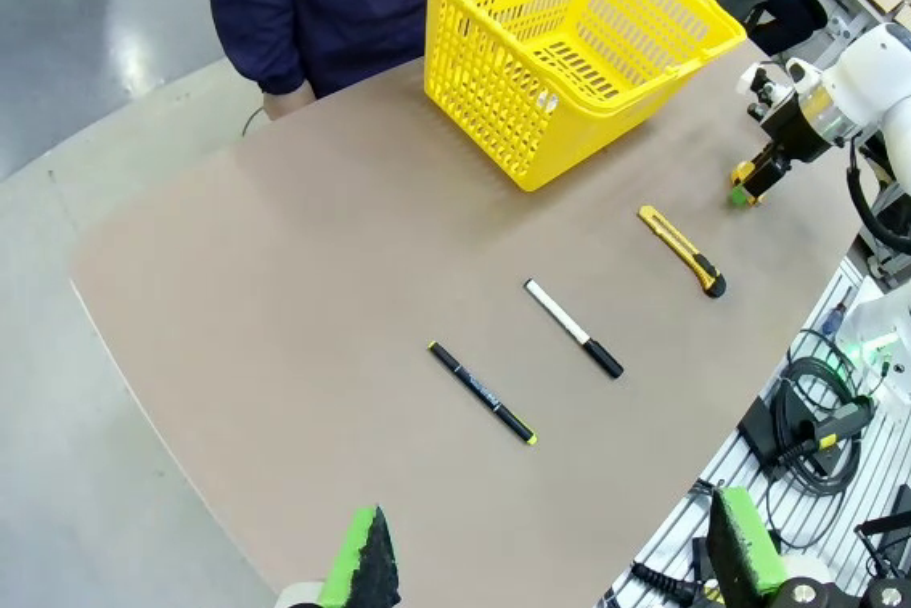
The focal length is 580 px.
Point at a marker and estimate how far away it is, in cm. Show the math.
Location: (590, 345)
Endpoints: (526, 281), (619, 375)
Apparent size = √((619 − 526)² + (375 − 281)²) = 132 px
Physical size ≈ 13.7 cm
Distance from the camera = focal length × physical size ÷ apparent size = 580 × 13.7 ÷ 132 = 60.2 cm
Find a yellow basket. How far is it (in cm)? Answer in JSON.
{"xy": [563, 39], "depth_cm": 78.3}
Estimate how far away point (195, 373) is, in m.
0.46
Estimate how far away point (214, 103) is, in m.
1.59
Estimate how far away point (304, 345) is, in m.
0.51
